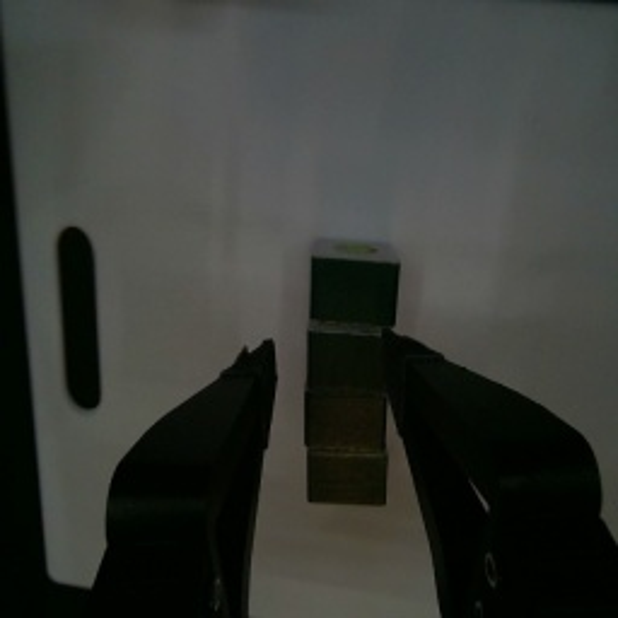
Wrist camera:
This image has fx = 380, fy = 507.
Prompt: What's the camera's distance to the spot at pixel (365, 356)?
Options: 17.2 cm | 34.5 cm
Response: 17.2 cm

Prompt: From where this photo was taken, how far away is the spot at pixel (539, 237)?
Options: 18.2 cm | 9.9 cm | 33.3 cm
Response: 18.2 cm

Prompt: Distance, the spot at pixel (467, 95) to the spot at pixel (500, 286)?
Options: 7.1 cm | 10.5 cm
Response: 7.1 cm

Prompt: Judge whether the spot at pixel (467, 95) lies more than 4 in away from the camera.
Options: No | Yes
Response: Yes

